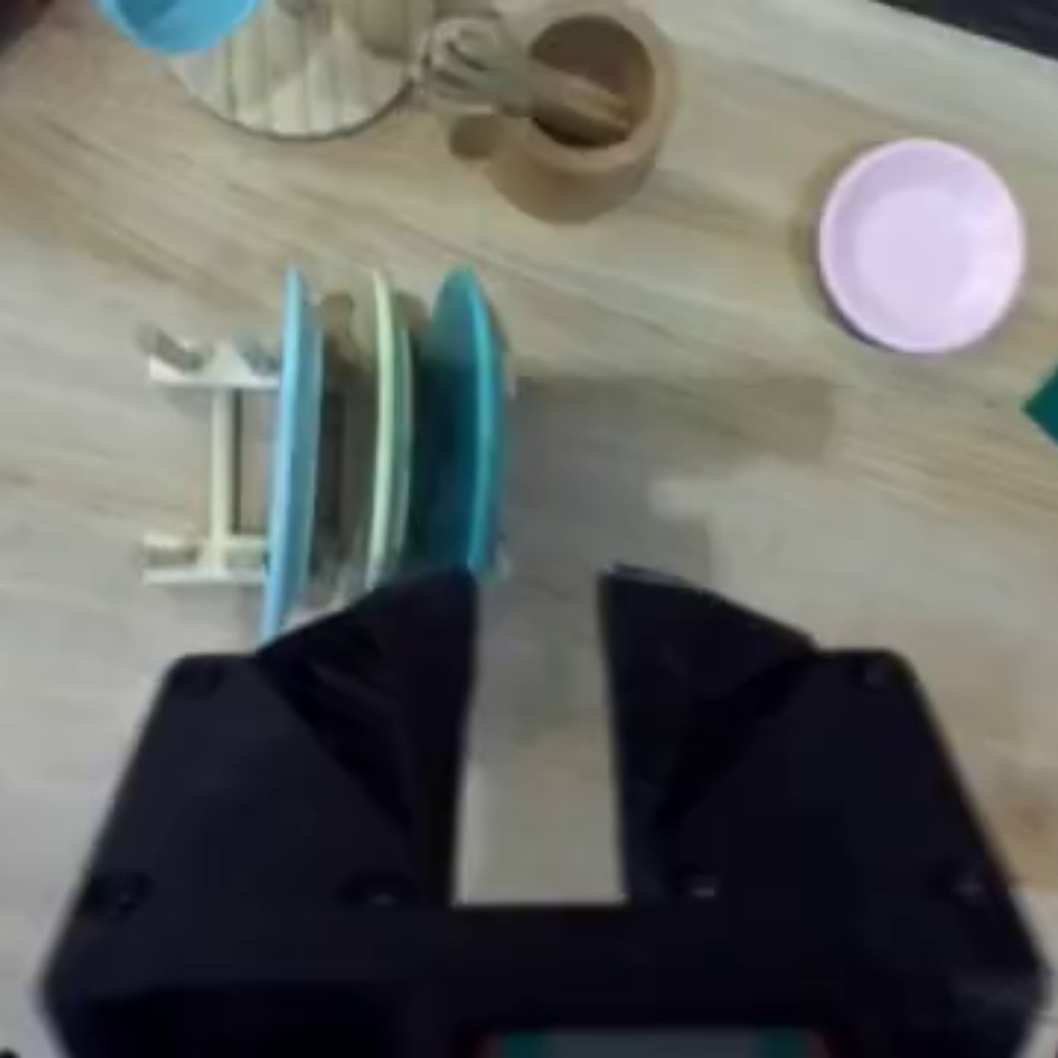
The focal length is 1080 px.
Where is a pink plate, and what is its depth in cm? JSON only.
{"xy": [921, 242], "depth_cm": 40.2}
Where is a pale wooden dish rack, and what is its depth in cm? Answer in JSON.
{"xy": [224, 465], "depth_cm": 37.4}
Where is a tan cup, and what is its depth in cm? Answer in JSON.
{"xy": [574, 104], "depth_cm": 34.3}
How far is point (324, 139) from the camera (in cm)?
38.7
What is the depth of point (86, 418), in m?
0.380
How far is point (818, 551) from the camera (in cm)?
40.6
